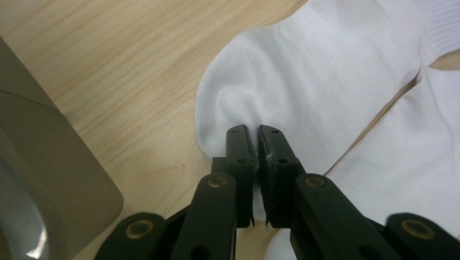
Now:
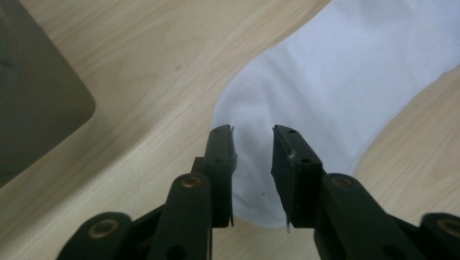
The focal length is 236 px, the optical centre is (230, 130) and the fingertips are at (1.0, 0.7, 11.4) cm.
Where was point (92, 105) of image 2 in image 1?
[121, 202]
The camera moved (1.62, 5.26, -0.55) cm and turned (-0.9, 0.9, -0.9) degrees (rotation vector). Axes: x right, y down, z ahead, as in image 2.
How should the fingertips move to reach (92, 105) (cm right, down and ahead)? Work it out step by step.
Same point in image 1: (121, 202)
Lens distortion: small
With the camera's turn undone = (121, 202) rotated by (0.9, -0.9, 0.9) degrees = (116, 197)
Parallax in y = 197 - 105 = 92 px
Pixels from centre = 197 - 130 = 67 px
Depth = (focal length × move down - pixels from centre × move ahead) / parallax = (236 × 5.26 - 67 × (-0.55)) / 92 = (1241.36 - (-36.85)) / 92 = 1278.21 / 92 = 13.9 cm
Right of the camera = (x - centre x) × depth / focal length = (92 - 230) × 13.9 / 236 = -8.1 cm
Down from the camera = (y - centre y) × depth / focal length = (105 - 130) × 13.9 / 236 = -1.5 cm
From the fingertips = (right, down, depth) - fingertips = (-8.1, -1.5, 13.9) - (1.0, 0.7, 11.4) = (-9.1, -2.2, 2.5) cm
Between the fingers? no
